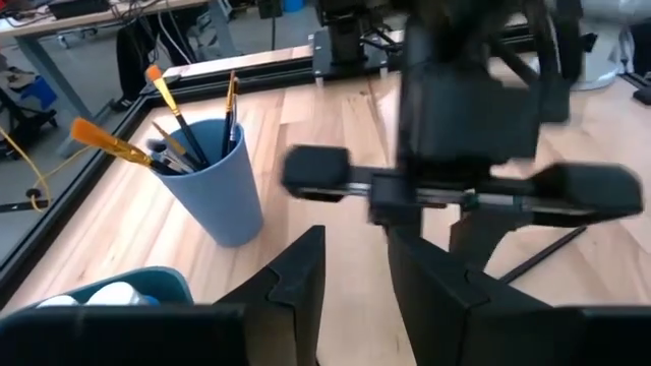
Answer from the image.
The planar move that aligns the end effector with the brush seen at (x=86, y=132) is 160 millimetres left and 18 millimetres up.
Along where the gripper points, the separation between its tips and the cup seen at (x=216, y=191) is 154 millimetres.
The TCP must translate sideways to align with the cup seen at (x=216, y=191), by 102 millimetres left.
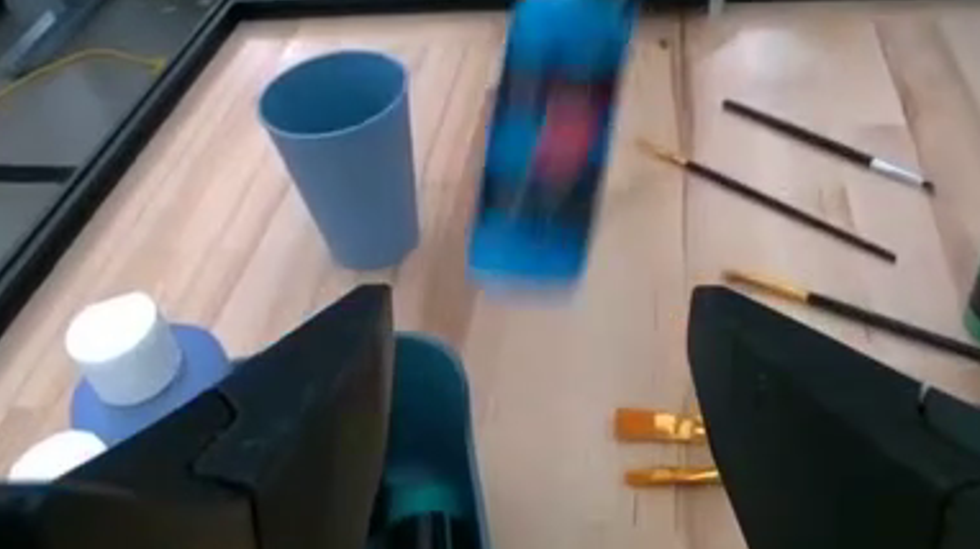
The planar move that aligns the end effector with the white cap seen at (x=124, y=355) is 110 millimetres left and 72 millimetres down.
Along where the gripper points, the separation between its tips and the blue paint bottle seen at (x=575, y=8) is 110 millimetres.
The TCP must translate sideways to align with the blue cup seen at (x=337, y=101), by 87 millimetres left.
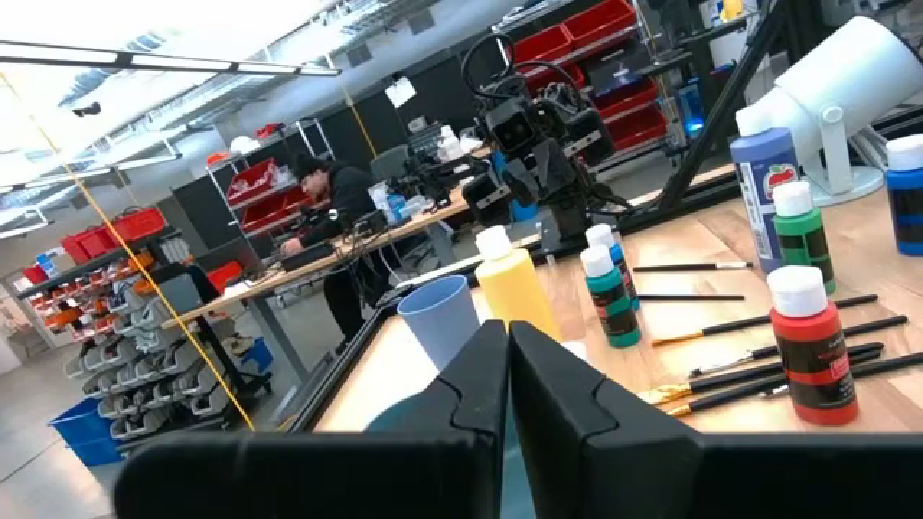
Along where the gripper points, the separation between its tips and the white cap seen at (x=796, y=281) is 154 millimetres.
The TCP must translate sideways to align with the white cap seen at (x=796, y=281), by 182 millimetres right.
